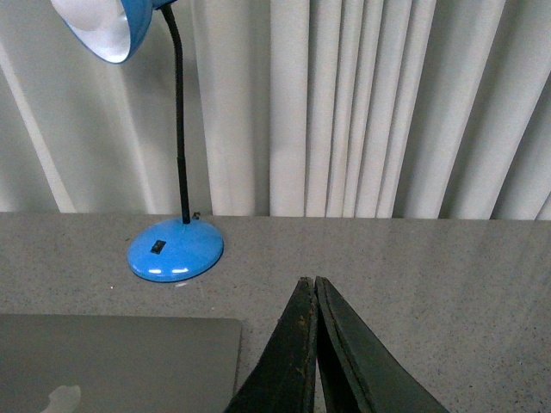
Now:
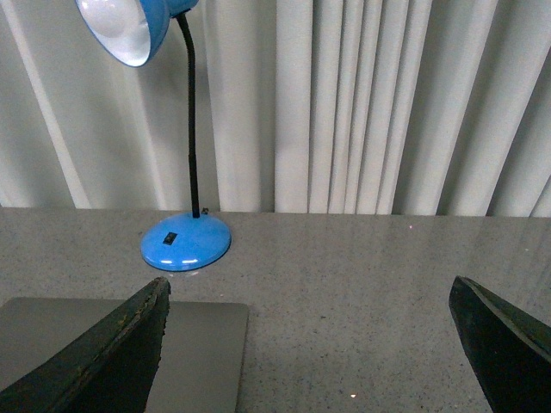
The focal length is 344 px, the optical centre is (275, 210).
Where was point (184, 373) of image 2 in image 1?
[171, 400]
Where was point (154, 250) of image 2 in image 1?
[142, 259]
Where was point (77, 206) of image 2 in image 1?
[61, 211]
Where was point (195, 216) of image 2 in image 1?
[185, 222]
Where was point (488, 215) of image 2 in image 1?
[492, 218]
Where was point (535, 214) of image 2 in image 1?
[541, 217]
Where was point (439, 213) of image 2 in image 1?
[442, 217]
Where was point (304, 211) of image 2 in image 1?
[300, 214]
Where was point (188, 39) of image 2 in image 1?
[174, 32]
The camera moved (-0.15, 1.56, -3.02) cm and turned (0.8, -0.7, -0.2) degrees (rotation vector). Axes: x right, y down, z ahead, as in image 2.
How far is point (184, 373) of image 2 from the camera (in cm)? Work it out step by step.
Match in image 1: (171, 400)
Lens distortion: small
With the camera's turn undone = (171, 400) rotated by (-0.8, 0.7, 0.2) degrees = (174, 405)
Parallax in y = 405 − 373 = 32 px
Pixels from centre = 405 − 210 = 195 px
Depth = (focal length × move down − pixels from centre × move ahead) / parallax = (344 × 1.56 − 195 × (-3.02)) / 32 = (536.64 − (-588.9)) / 32 = 1125.54 / 32 = 35.2 cm
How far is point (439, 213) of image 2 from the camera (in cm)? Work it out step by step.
Match in image 1: (442, 217)
Lens distortion: small
With the camera's turn undone = (442, 217) rotated by (-0.8, 0.7, 0.2) degrees = (447, 222)
Parallax in y = 222 − 213 = 9 px, too small to triangulate
Depth ≈ 66.4 cm
